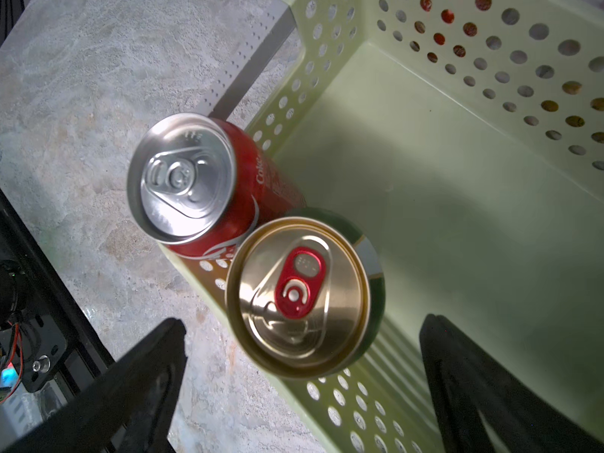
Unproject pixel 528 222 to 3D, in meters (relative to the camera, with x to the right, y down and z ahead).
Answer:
(0.154, -0.003, 0.175)

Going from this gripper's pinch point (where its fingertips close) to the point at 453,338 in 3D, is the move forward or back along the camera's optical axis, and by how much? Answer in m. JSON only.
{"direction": "back", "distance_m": 0.024}

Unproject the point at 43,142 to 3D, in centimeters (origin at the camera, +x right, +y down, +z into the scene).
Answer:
(-30.8, -9.4, 29.8)

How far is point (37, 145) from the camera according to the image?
0.300 meters

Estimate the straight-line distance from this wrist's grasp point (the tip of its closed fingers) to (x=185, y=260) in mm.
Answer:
78

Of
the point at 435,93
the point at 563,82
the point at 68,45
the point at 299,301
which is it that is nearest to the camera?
the point at 299,301

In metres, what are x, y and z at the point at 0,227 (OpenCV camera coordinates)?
(-0.339, 0.001, 0.282)

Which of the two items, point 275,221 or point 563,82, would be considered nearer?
point 275,221

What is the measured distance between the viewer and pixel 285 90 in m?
0.192

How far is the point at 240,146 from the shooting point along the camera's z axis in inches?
4.21

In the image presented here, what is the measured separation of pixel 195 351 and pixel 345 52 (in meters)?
0.266

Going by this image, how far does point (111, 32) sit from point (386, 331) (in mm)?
427

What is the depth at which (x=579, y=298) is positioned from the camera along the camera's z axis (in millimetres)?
163

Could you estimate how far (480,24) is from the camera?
14.3 centimetres

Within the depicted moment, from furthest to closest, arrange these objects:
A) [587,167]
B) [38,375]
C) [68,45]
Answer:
[68,45]
[38,375]
[587,167]

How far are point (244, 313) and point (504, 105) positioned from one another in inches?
7.94

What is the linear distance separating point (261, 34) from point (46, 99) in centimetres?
33.1

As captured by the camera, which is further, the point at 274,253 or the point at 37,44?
the point at 37,44

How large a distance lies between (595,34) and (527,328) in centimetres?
15.1

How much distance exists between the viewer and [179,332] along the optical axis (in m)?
0.085

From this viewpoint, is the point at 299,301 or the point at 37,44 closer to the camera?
the point at 299,301

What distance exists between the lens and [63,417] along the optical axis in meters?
0.051

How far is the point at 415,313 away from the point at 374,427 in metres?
0.073

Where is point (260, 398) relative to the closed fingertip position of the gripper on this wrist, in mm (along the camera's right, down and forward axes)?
(-32, 76, 105)

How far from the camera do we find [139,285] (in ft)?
0.785

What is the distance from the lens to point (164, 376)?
0.272 ft

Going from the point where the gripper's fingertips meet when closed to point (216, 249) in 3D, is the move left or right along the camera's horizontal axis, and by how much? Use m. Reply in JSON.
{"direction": "left", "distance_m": 0.037}
